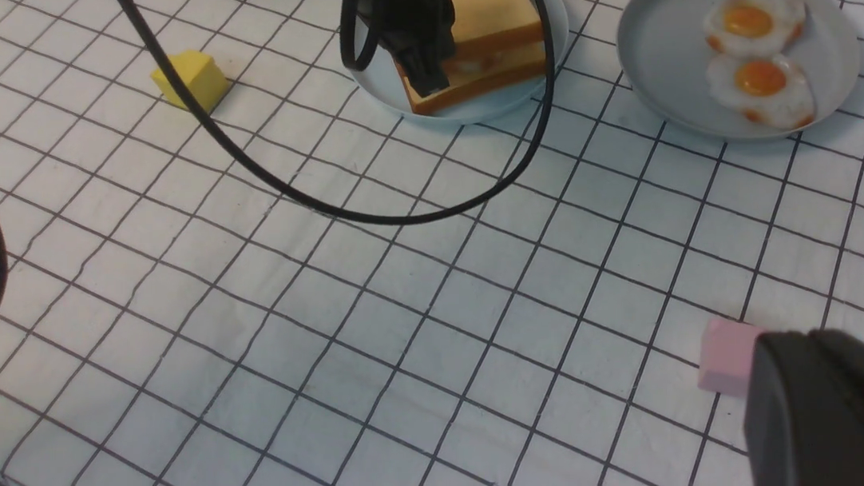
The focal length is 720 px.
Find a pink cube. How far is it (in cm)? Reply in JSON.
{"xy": [730, 336], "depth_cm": 43.3}
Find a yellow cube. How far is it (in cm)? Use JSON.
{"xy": [194, 63], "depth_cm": 56.9}
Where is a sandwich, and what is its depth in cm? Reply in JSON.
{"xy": [499, 59], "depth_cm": 56.5}
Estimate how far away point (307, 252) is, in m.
0.518
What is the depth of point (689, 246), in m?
0.505
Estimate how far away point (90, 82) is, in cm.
61.0
